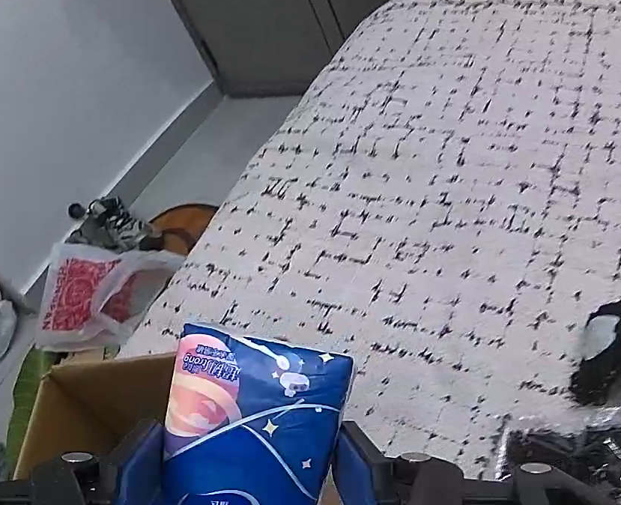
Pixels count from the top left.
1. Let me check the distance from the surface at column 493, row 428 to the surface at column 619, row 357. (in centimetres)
8.1 cm.
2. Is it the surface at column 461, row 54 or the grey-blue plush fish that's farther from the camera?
Not in frame.
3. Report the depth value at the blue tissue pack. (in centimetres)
12.5 cm.
